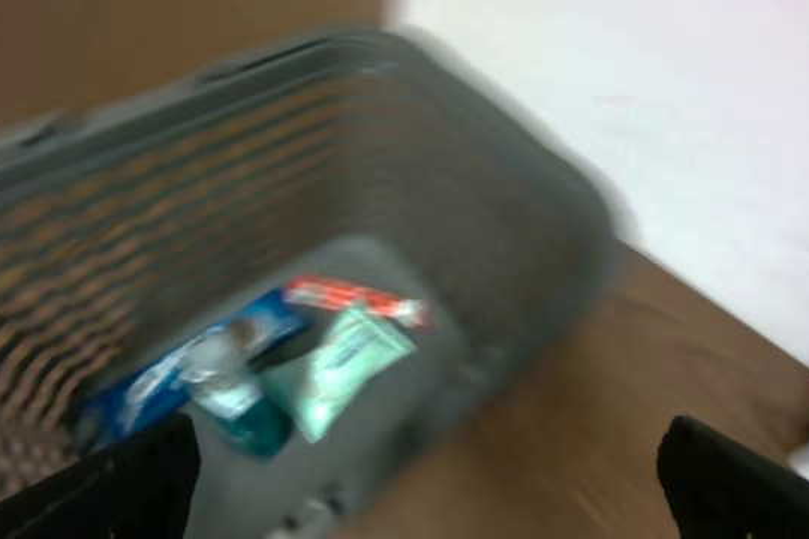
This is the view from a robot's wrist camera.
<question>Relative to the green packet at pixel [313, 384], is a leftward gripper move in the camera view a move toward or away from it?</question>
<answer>toward</answer>
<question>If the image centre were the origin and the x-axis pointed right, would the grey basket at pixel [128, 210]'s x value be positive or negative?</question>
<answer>negative</answer>
